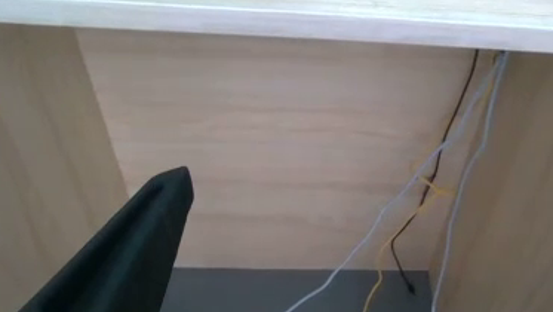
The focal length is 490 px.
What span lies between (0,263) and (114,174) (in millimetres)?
374

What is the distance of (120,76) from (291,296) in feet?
2.12

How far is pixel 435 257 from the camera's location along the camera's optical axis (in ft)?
4.04

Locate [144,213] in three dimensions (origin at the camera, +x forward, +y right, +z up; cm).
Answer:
(11.6, -2.9, -1.3)

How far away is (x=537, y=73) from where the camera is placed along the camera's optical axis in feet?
2.41

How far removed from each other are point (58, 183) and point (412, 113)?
0.63 metres

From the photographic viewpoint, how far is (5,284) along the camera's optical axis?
2.409 feet

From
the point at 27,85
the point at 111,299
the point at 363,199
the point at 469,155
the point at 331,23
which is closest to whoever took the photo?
the point at 111,299

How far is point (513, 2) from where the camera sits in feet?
1.17

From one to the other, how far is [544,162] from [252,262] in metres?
0.80

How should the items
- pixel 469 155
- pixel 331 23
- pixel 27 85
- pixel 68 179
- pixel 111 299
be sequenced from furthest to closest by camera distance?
pixel 469 155 → pixel 68 179 → pixel 27 85 → pixel 331 23 → pixel 111 299

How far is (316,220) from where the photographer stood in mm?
1187

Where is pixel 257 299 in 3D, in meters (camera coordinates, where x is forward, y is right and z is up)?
(1.246, -0.045, -0.358)

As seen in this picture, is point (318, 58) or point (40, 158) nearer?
point (40, 158)

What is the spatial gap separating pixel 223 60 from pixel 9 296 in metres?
0.49

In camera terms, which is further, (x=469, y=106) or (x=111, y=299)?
(x=469, y=106)

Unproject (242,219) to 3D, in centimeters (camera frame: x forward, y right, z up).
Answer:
(119.7, -7.6, -15.1)

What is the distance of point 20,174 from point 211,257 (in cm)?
61.9

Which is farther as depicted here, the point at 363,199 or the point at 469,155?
the point at 363,199

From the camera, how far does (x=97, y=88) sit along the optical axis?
3.217 feet

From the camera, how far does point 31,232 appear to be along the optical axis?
793 millimetres

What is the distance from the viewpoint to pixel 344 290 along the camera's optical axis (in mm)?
1247

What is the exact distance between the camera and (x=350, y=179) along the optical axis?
1.09m
